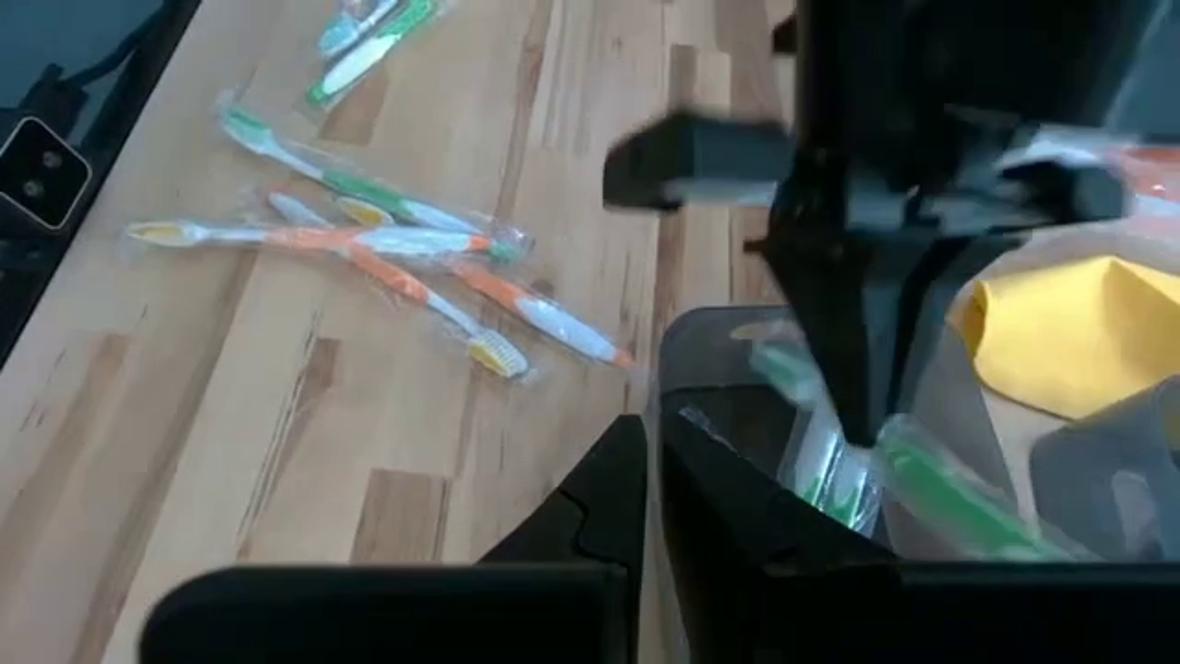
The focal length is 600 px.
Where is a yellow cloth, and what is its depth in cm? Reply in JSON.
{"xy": [1066, 325], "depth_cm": 34.3}
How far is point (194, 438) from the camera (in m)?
0.281
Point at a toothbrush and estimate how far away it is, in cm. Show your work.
Location: (542, 314)
Opposite edges: (453, 261), (631, 366)
Size in the image = sqrt((631 - 453)^2 + (366 - 261)^2) = 207 px
Actual size ≈ 11.5 cm
Depth = focal length * actual size / size in the image = 600 * 11.5 / 207 = 33.3 cm
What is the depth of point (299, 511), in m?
0.274
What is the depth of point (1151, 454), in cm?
25.8
